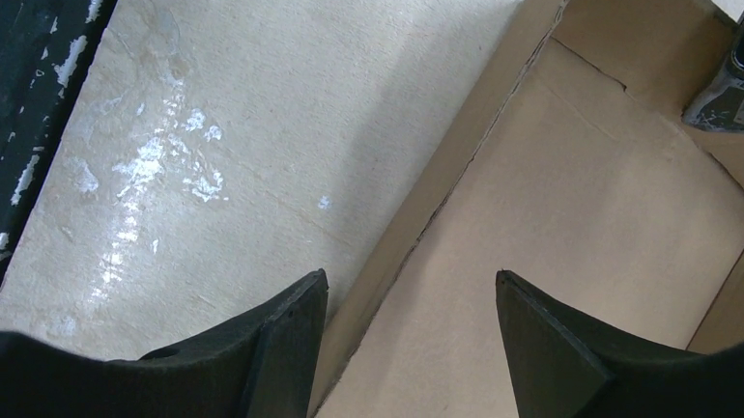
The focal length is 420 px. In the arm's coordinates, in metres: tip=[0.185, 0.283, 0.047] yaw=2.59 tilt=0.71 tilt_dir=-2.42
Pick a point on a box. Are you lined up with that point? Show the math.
Box: pixel (633, 209)
Going straight down, the gripper lands at: (403, 254)
Gap right in the image ≈ 0.123 m
Gap up in the image ≈ 0.009 m
Image right, in the arm's axes = (cos(yaw), sin(yaw)) = (cos(2.59), sin(2.59)) = (-0.852, 0.524)
Image up, in the arm's axes = (-sin(yaw), cos(yaw)) = (-0.524, -0.852)
Move = gap right × image right + gap up × image up = 0.123 × (-0.852, 0.524) + 0.009 × (-0.524, -0.852) = (-0.110, 0.057) m
Goal = tip + move = (0.185, 0.283) + (-0.110, 0.057) = (0.075, 0.340) m
Length of the move = √((-0.110)² + 0.057²) = 0.124 m
Lined up (within 0.02 m)? 0.124 ≥ 0.02, so no
